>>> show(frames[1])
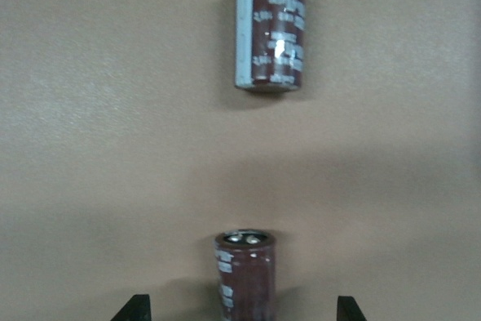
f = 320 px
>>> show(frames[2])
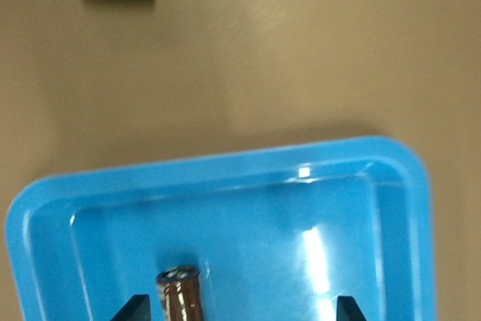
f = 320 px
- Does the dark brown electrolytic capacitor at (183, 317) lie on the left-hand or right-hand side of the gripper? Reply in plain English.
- The side of the gripper that the dark brown electrolytic capacitor at (183, 317) is on is the left.
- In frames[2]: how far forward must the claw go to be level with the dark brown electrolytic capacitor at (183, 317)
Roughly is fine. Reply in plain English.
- The approach depth from the fingertips to the dark brown electrolytic capacitor at (183, 317) is about 37 millimeters.
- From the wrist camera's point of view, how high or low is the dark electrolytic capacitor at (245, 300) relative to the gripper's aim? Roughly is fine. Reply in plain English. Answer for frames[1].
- In the end effector's frame, the dark electrolytic capacitor at (245, 300)'s up/down displacement from the approach line is 16 millimeters up.
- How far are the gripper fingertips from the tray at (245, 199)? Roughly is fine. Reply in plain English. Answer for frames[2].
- Distance from the fingertips to the tray at (245, 199): 82 millimeters.
